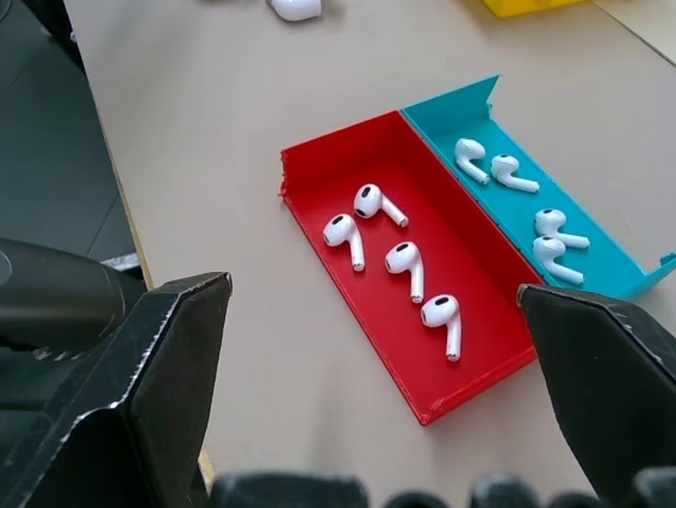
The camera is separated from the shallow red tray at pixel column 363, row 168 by 279 millimeters.
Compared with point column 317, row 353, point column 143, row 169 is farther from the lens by 58 millimeters.
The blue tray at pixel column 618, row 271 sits 246 millimeters from the camera.
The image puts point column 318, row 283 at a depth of 236 millimeters.
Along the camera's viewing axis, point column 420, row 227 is 259 millimeters out.
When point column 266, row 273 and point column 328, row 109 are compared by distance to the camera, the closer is point column 266, row 273.
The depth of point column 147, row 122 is 292 millimeters.
